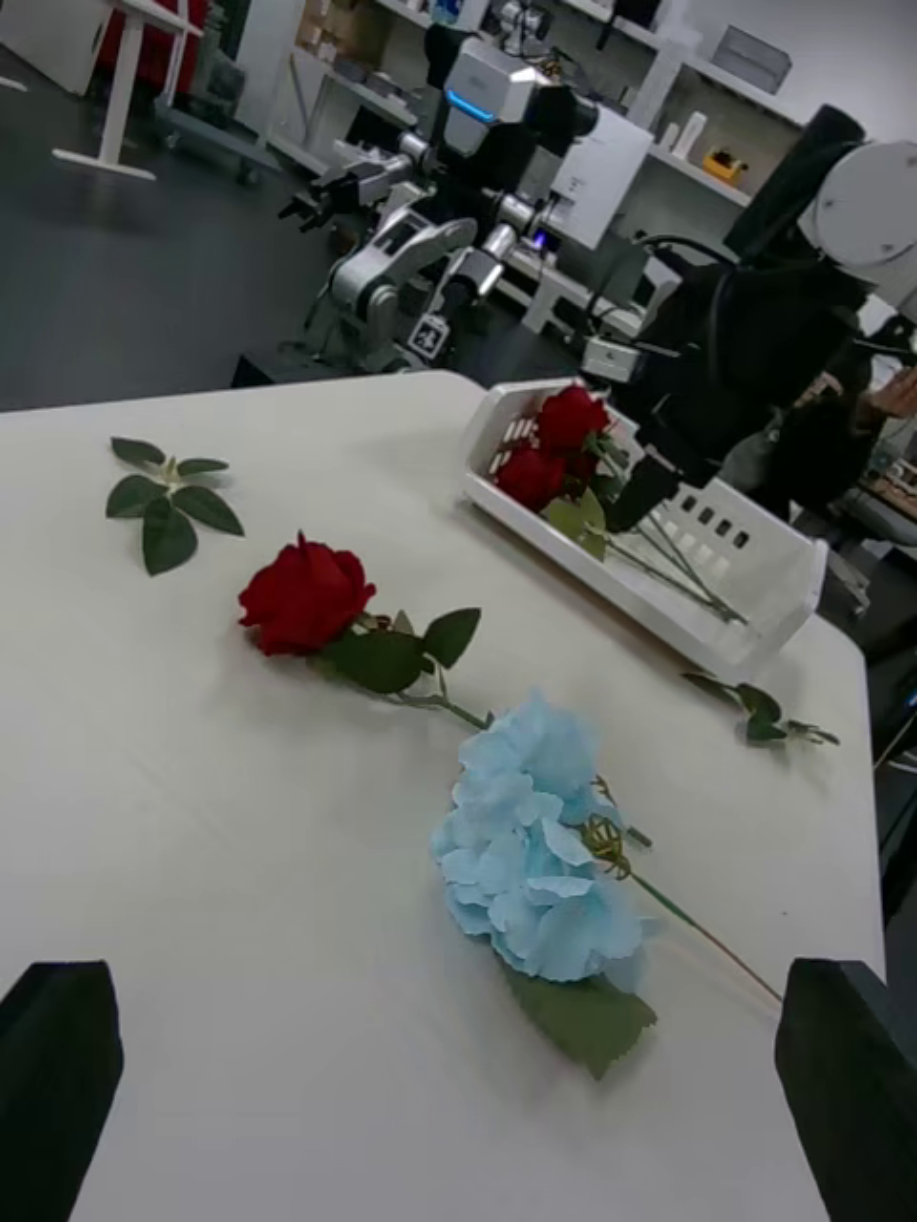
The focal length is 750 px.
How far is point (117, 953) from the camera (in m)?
0.295
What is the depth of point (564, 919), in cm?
34.3
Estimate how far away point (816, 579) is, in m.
0.723
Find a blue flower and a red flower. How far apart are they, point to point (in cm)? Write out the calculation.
Blue flower: at (535, 841), depth ≈ 36.0 cm
Red flower: at (306, 590), depth ≈ 44.0 cm
Gap across the image ≈ 17.6 cm
Depth gap = 44.0 − 36.0 = 8.0 cm
Straight-line distance = √(gap across the image² + depth gap²) = √(17.6² + 8.0²) = 19.3 cm
